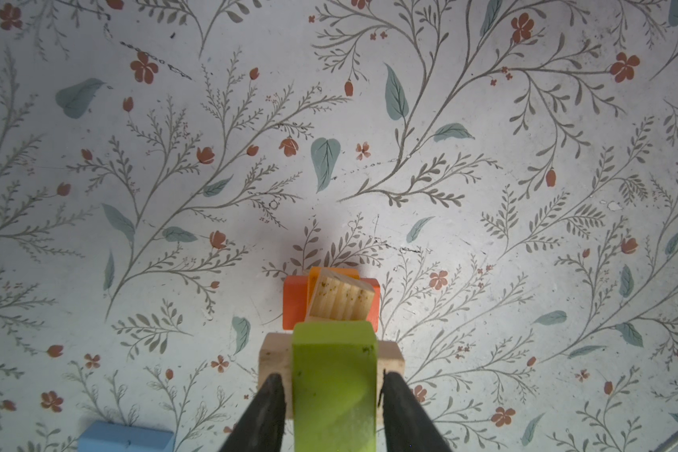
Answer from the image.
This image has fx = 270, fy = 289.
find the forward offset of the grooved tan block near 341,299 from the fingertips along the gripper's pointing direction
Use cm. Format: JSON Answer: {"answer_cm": 4.7}
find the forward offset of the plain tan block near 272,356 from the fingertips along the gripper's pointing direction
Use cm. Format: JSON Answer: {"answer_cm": 1.4}
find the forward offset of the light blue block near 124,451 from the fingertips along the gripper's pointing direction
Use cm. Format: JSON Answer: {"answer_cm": 4.9}
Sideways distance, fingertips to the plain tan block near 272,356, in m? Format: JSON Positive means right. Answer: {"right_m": -0.025}
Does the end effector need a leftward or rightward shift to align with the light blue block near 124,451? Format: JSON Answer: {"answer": "left"}
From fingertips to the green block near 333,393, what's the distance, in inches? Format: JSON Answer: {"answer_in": 0.1}
